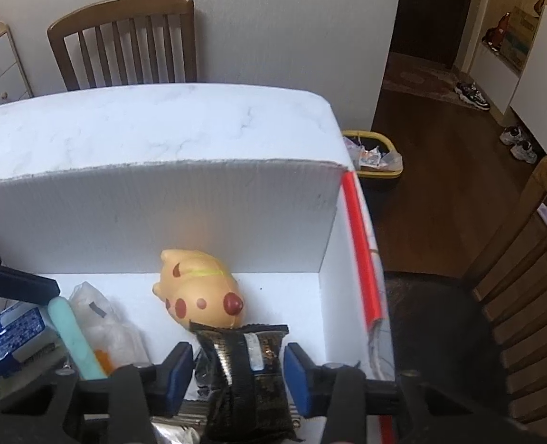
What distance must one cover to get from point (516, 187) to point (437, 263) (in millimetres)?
881

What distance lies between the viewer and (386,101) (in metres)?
1.982

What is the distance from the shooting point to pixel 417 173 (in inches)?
61.26

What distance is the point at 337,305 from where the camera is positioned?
0.678ft

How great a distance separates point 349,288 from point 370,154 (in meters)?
1.035

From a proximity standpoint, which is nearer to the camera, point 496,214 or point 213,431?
point 213,431

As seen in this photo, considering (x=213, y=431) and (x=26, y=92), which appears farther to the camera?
(x=26, y=92)

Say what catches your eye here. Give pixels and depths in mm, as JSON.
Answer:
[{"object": "black foil packet", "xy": [247, 385], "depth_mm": 128}, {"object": "spotted yellow toy", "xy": [200, 295], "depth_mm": 193}, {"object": "marble worktop", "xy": [105, 129], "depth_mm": 399}]

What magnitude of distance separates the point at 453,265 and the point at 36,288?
1.347 m

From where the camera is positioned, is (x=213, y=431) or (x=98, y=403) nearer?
(x=98, y=403)

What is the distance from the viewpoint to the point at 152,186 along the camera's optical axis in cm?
20.1

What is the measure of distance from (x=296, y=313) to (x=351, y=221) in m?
0.101

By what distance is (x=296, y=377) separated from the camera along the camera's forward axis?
0.111 metres

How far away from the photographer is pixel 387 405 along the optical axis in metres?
0.083

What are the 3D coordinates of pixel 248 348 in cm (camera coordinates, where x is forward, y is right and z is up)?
(13.8, -1.0, -5.2)

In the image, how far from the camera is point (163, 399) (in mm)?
87

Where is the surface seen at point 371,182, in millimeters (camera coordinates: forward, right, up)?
(1152, 326, 136)

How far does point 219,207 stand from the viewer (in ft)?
0.710
